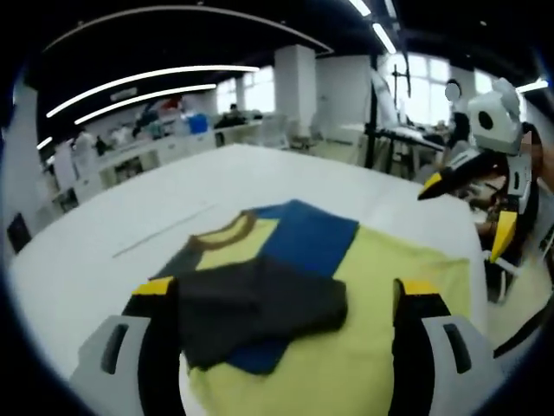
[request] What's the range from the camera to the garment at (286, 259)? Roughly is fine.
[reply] 25 cm
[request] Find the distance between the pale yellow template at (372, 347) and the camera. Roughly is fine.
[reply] 13 cm
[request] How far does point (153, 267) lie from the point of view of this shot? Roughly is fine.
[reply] 23 cm
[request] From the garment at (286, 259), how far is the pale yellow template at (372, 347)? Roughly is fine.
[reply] 17 cm
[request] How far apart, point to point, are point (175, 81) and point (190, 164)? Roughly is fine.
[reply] 594 cm
